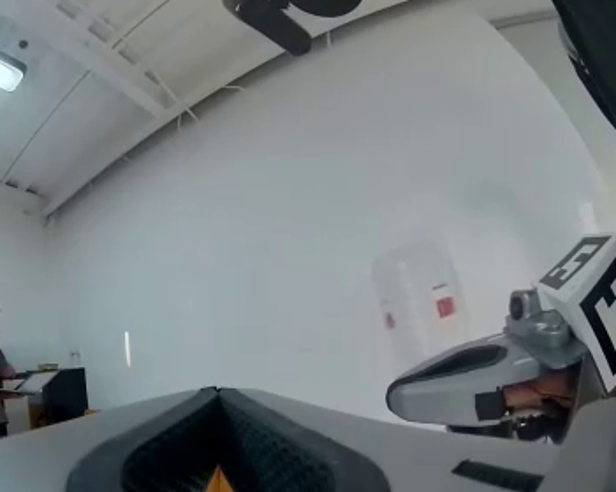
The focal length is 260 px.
So how far away from us is the surface at (76, 62) in this picture? In cm, please. No need to be exact. 112 centimeters.
The surface at (247, 296) nearer to the lens than the surface at (92, 287)? Answer yes or no. Yes.
Estimate the real-world distance between the surface at (247, 296) and the surface at (245, 361). In cm, please. No need to be exact. 35 centimeters.
What's the z-distance of the surface at (298, 199) from the camera? In cm, please. No need to be exact. 143 centimeters.
Depth of the surface at (13, 403) from the viewer? In cm, please. No need to be exact. 96 centimeters.
For this image, determine the depth of the surface at (245, 361). In cm, please. No need to be exact. 130 centimeters.
